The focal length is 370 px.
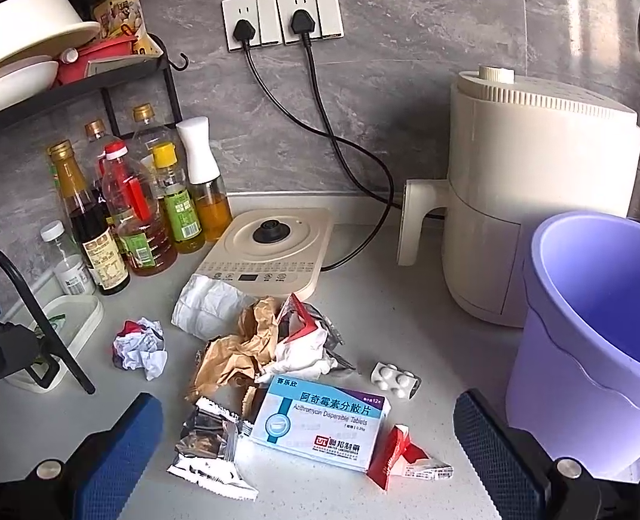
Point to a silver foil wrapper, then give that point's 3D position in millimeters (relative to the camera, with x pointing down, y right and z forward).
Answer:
[208,445], at (140, -85, 244)

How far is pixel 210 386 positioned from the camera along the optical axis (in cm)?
30.2

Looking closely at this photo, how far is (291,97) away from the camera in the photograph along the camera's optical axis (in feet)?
1.685

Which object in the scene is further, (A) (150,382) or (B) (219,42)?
(B) (219,42)

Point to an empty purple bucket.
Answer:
(624, 339)

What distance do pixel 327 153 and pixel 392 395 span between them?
0.377m

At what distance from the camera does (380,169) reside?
0.549 meters

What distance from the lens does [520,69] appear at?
402mm

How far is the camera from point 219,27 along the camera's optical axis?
0.465 m

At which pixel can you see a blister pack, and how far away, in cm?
[394,379], 31.2 cm

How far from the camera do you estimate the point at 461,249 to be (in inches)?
14.40

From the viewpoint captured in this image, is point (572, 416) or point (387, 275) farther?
point (387, 275)

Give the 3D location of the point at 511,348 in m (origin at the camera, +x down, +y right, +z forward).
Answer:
(0.090, 0.205, 0.345)

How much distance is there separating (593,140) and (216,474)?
0.402m

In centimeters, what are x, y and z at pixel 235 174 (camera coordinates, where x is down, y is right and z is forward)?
(-14.9, -14.6, 61.4)

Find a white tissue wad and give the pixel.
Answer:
(211, 299)

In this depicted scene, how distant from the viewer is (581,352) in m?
0.151

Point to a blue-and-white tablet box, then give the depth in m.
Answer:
[320,419], 0.280 m

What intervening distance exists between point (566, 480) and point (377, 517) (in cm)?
22.4

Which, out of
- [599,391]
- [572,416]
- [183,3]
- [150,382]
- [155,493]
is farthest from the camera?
[183,3]

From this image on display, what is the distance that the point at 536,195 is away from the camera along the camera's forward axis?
0.906 feet

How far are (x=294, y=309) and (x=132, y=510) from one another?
24.3 centimetres

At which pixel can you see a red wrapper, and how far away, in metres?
[402,458], 0.264 metres
